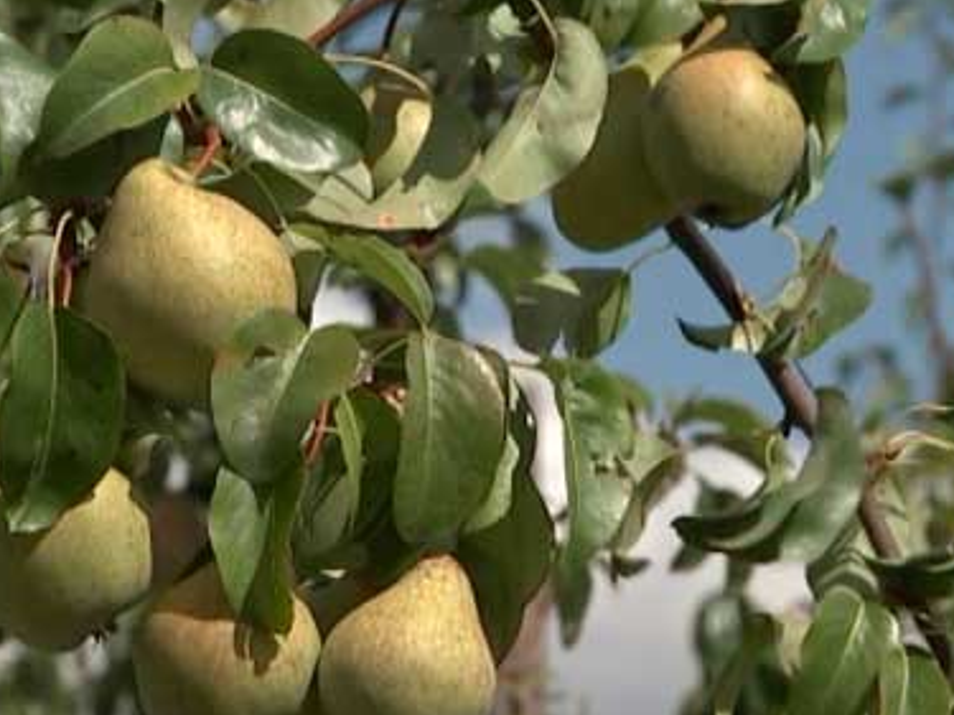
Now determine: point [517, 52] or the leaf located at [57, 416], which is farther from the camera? point [517, 52]
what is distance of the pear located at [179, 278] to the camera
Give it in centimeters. about 143.0cm
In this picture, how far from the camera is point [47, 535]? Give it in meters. about 1.462m
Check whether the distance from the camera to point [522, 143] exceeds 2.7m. no
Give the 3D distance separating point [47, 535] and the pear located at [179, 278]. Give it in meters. about 0.102m
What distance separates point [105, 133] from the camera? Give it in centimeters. about 143.9cm
